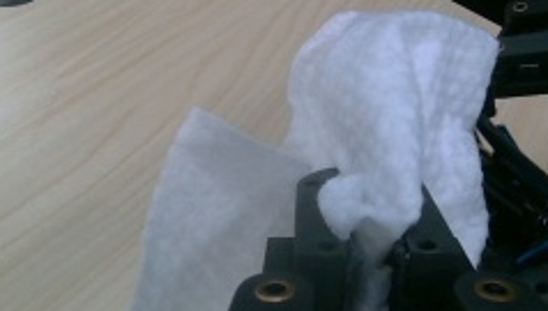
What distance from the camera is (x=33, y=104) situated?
0.283m

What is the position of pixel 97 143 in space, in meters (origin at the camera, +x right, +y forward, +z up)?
(-0.093, 0.272, 0.006)

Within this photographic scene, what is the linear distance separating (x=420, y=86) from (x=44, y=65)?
254 mm

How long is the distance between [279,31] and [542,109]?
20.0 centimetres

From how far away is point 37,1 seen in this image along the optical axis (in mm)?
340

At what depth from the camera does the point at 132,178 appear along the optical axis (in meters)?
0.261

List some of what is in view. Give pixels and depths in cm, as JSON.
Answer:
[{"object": "bunched white wipe", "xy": [383, 111], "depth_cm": 9.7}]

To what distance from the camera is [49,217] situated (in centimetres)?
24.0

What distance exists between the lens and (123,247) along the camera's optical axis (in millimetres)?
236

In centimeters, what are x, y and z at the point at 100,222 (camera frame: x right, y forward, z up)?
(-8.2, 24.2, -3.2)

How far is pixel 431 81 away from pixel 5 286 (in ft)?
0.637

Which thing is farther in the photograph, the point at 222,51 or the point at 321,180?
the point at 222,51

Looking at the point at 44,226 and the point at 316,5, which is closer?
the point at 44,226

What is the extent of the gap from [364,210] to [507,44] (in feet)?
0.374

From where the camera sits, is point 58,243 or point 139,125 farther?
point 139,125

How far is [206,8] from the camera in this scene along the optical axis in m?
0.366

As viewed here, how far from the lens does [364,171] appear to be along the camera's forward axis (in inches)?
3.76

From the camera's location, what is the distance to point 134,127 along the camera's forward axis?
0.283 m
